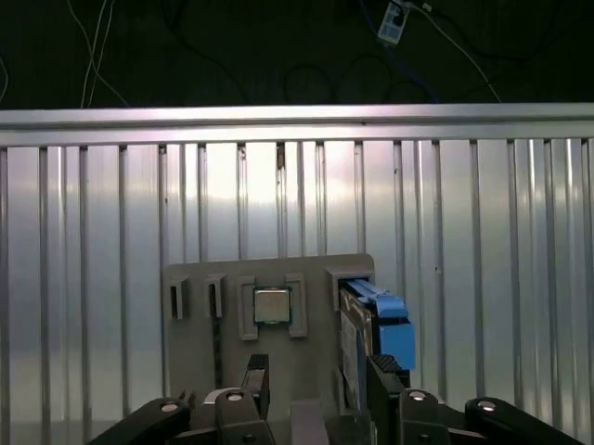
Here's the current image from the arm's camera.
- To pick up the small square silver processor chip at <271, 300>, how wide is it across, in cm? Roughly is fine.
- approximately 3cm
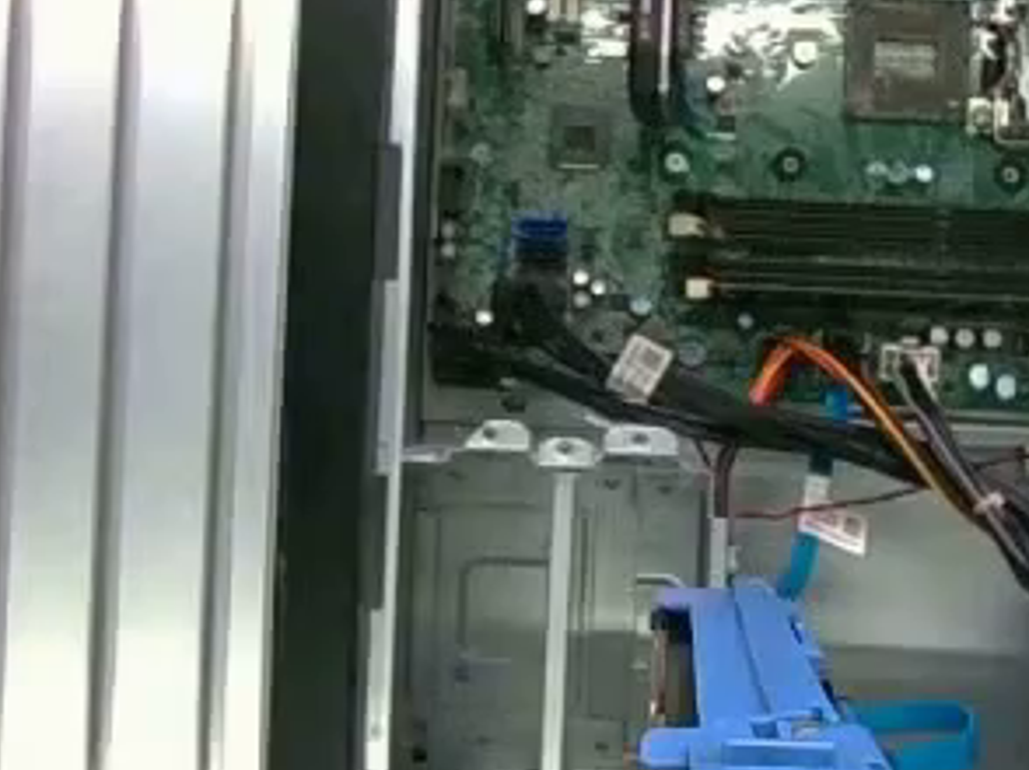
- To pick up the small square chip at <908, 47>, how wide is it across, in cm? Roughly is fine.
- approximately 4cm
